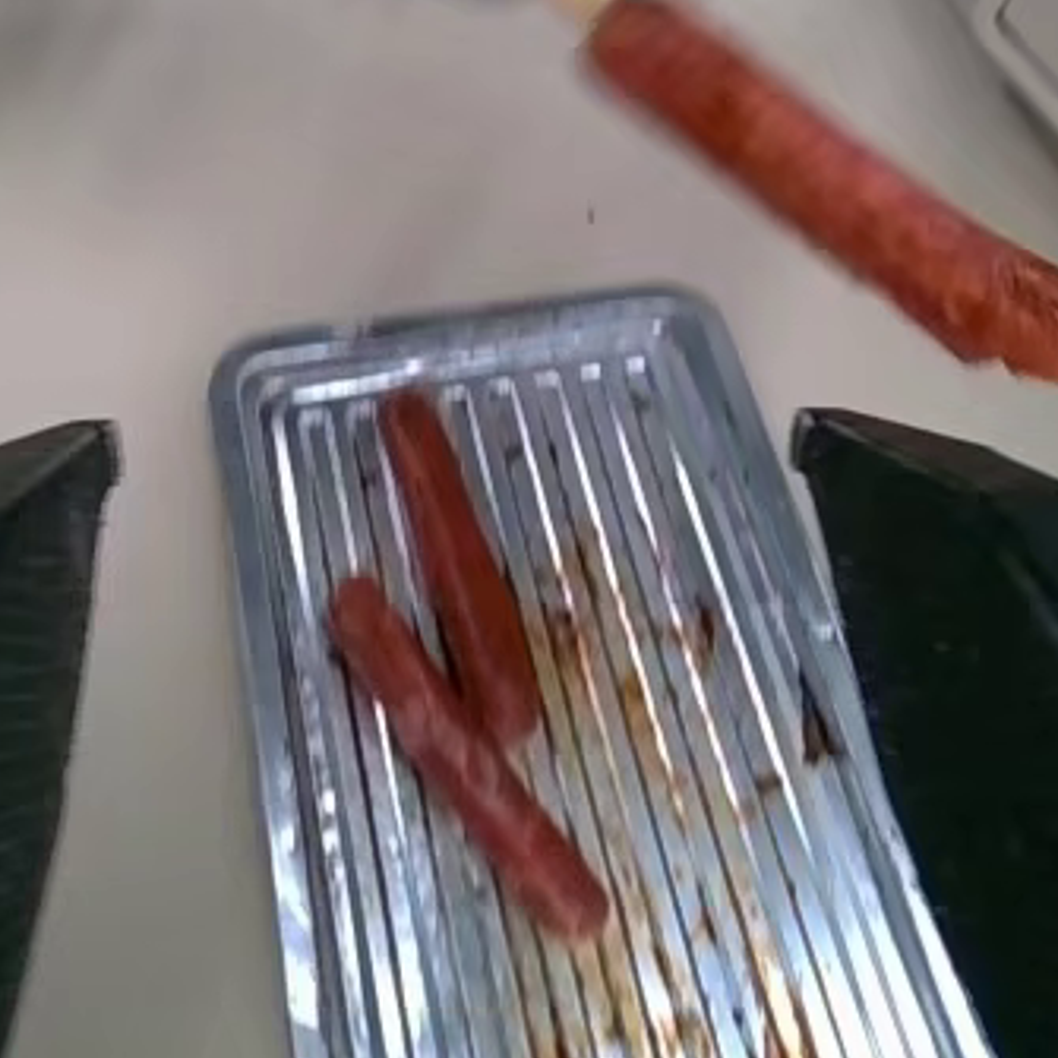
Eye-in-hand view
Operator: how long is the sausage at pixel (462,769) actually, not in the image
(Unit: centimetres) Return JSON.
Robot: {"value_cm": 9.0}
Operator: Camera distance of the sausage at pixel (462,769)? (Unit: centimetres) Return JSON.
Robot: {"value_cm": 26.5}
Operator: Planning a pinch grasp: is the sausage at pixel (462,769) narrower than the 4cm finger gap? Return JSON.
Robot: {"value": true}
